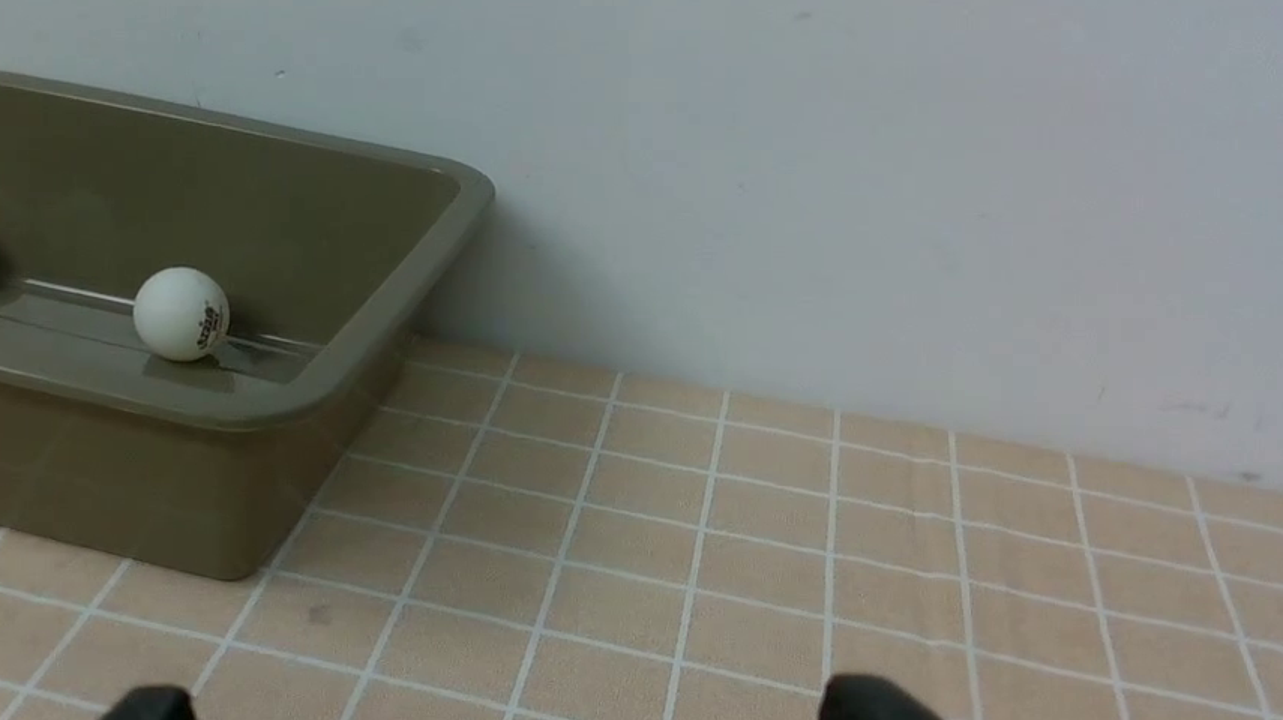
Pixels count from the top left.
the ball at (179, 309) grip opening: 3.9 cm.
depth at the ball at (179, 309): 57.0 cm.
